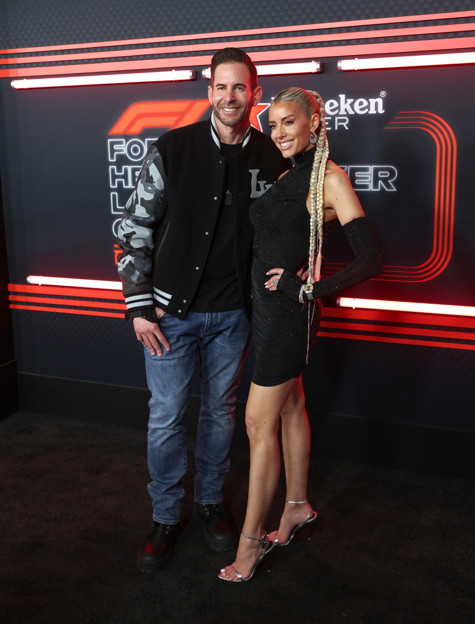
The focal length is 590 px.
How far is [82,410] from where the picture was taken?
3.45 meters

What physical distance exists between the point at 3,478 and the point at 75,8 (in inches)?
93.7

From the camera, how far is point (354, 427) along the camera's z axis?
293 cm

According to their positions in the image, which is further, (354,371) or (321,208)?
(354,371)

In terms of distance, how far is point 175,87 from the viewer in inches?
117

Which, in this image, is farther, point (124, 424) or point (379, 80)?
point (124, 424)

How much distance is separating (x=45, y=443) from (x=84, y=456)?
0.92 ft

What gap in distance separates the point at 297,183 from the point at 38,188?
2020 millimetres

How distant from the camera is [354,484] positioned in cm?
274

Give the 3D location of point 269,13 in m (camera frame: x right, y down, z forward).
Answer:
(0.15, -1.37, 2.71)

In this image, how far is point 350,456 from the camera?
2.96 meters

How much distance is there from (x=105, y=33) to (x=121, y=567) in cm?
252

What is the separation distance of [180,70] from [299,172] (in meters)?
1.40

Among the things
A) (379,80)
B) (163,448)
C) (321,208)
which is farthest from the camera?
(379,80)

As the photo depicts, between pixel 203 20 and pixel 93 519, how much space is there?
7.64 ft

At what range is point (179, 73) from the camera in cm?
290

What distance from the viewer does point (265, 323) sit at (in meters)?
1.98

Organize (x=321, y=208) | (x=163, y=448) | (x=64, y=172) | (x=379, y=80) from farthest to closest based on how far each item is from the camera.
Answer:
(x=64, y=172), (x=379, y=80), (x=163, y=448), (x=321, y=208)

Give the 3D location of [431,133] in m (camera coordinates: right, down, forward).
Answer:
(0.84, -0.78, 2.58)

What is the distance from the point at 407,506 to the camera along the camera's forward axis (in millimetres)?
2551

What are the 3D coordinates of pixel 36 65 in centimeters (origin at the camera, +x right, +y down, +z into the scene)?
(-109, -133, 320)

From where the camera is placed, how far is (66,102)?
319 centimetres

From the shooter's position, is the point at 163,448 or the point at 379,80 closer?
the point at 163,448
